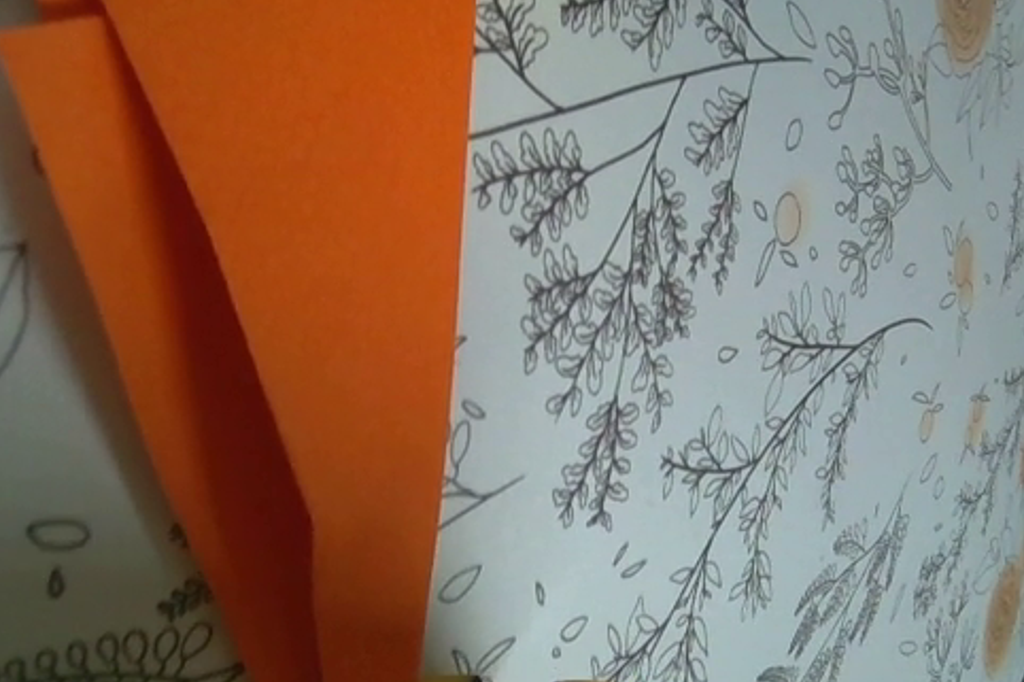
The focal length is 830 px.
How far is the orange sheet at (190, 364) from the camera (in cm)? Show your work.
Actual size ≈ 1.0 cm
Endpoints: (128, 388), (245, 344)
Size in the image = √((245 − 128)² + (388 − 344)²) = 125 px
Depth = focal length × actual size ÷ size in the image = 830 × 1.0 ÷ 125 = 6.6 cm
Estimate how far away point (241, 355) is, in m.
0.071
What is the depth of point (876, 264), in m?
0.168
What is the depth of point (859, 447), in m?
0.173
